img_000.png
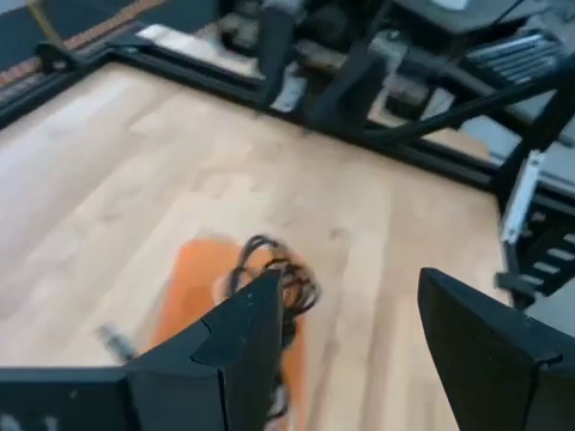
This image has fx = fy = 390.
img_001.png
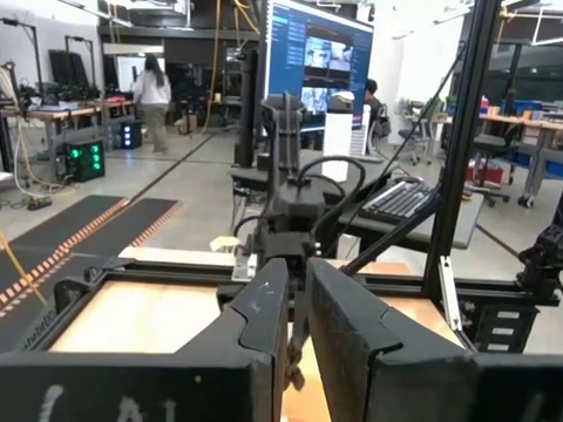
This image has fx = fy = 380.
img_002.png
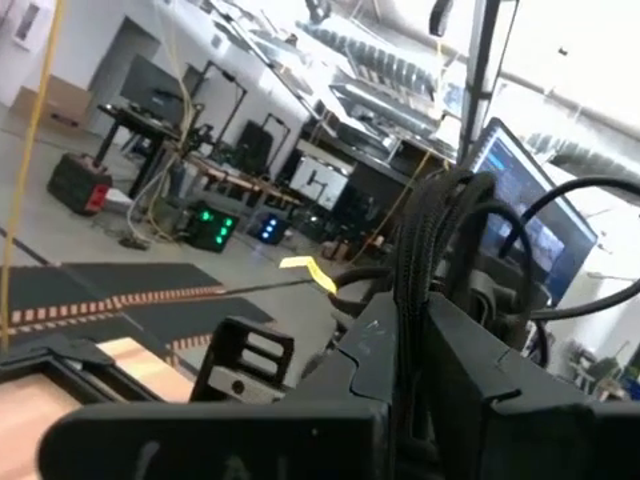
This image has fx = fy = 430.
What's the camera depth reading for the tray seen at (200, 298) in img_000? 40.4 cm.
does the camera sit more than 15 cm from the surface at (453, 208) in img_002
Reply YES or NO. NO.
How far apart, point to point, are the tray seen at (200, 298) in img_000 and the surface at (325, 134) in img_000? 38.0 cm.
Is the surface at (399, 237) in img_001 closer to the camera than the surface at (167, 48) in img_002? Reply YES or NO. YES.
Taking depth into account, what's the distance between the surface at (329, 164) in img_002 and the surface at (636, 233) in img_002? 362.0 cm.
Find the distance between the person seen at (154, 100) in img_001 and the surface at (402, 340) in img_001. 551.5 cm.
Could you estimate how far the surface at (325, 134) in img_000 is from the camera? 66.9 cm.
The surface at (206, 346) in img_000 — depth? 6.3 cm.
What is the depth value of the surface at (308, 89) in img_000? 66.1 cm.
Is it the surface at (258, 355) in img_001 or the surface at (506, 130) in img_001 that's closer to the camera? The surface at (258, 355) in img_001.
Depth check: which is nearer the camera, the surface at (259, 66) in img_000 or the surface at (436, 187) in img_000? The surface at (259, 66) in img_000.
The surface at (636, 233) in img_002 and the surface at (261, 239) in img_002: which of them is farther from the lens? The surface at (261, 239) in img_002.
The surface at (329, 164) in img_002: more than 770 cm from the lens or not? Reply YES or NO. NO.
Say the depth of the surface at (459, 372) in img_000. 7.9 cm.
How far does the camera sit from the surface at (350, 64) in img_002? 485.6 cm.
